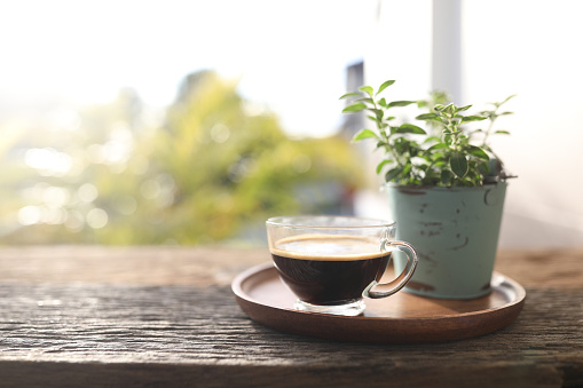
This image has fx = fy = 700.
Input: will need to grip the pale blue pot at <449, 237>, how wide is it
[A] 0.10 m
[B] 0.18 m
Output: [A] 0.10 m
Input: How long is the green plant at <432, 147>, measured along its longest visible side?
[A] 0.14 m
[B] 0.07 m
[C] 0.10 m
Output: [A] 0.14 m
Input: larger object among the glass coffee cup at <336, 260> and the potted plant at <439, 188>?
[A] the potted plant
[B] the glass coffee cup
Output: [A] the potted plant
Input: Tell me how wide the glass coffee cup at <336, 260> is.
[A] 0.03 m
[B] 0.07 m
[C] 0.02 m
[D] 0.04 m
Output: [B] 0.07 m
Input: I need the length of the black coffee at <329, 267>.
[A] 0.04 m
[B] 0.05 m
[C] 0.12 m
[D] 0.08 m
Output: [D] 0.08 m
